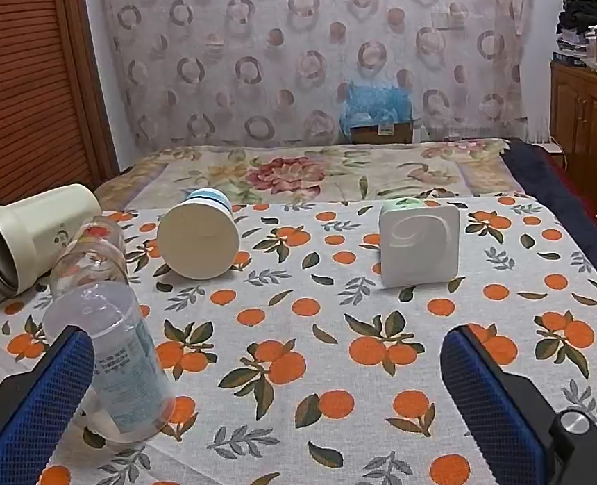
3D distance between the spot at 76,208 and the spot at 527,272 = 44.0 centimeters
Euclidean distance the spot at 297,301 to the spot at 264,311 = 2.6 centimeters
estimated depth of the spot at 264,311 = 32.2 centimeters
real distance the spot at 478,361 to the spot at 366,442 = 14.3 centimeters
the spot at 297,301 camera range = 32.8 centimeters
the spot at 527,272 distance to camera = 32.5 centimeters
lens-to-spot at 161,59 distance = 211.7 centimeters
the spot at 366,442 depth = 21.0 centimeters
